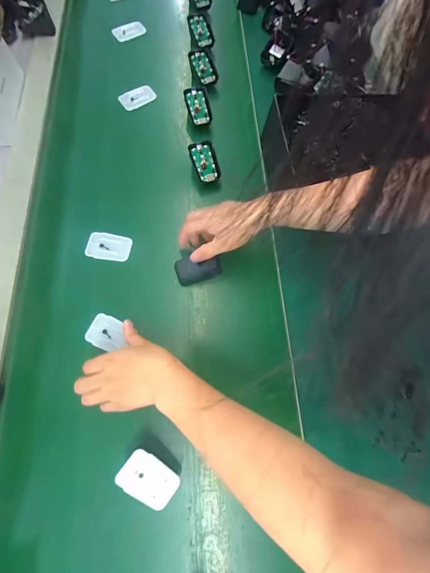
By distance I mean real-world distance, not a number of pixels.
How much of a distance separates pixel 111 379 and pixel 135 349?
41mm

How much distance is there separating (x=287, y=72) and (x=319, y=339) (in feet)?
1.67

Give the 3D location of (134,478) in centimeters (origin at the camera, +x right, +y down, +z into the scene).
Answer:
(-9.2, 21.9, 30.9)

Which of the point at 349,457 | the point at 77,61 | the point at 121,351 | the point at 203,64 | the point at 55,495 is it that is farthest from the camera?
the point at 77,61

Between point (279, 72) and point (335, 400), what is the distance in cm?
60.1

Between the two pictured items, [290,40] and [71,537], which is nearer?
[71,537]

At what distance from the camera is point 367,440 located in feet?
1.21

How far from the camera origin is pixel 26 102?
1.691ft

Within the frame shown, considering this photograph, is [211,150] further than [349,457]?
Yes

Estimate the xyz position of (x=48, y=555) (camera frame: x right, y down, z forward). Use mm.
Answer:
(-221, 356, 360)

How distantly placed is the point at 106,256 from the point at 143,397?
0.750 ft

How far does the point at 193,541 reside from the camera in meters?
0.33

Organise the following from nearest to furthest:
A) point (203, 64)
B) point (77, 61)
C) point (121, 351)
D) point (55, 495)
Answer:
point (121, 351)
point (55, 495)
point (203, 64)
point (77, 61)

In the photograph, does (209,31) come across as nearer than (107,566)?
No

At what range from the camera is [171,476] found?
0.32 metres

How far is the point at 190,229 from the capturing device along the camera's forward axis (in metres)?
0.39

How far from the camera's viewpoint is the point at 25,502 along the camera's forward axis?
0.38m

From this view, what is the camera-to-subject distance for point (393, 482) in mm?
328

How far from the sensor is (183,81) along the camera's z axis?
1.820 feet

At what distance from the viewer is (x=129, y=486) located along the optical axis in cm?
30.7

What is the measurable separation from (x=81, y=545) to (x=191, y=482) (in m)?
0.19

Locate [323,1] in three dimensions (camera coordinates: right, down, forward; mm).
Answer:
(233, -614, 566)

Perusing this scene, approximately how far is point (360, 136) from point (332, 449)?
0.45 metres
